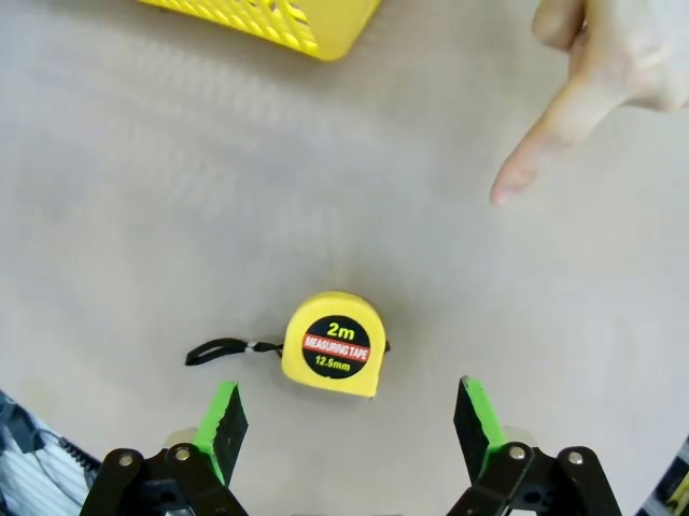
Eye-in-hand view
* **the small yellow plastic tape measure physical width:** 2.3 inches
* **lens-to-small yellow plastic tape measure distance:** 8.7 inches
